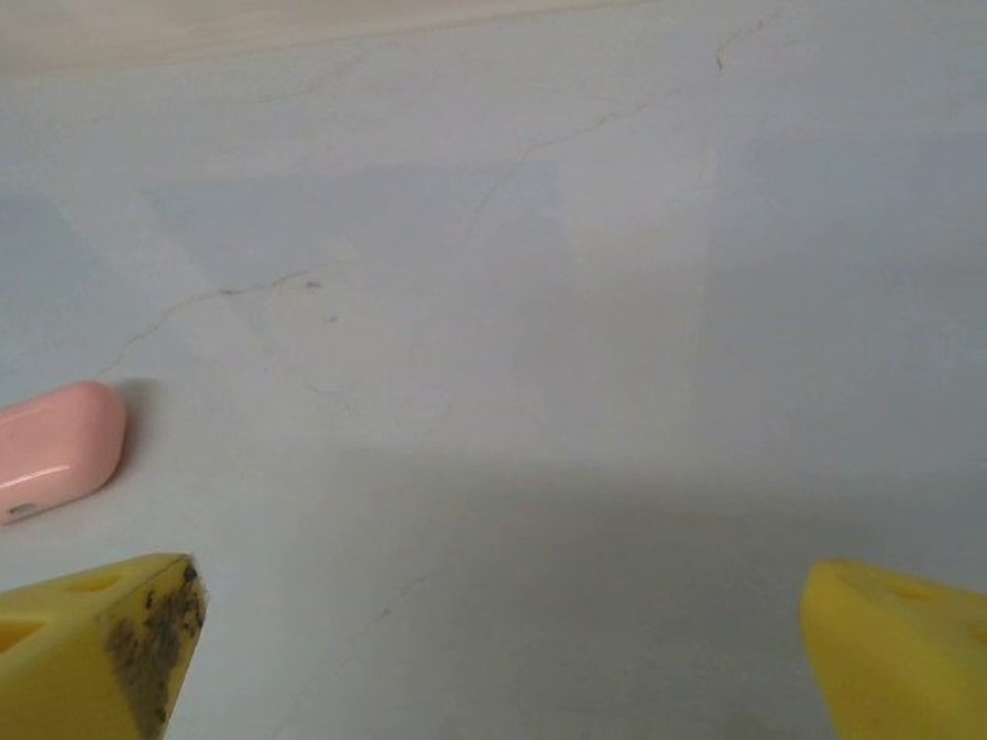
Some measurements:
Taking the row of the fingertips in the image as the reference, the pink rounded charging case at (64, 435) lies above it.
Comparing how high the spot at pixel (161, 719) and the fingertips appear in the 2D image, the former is lower.
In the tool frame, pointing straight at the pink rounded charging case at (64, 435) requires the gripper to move down.
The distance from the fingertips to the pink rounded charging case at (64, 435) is 179 mm.
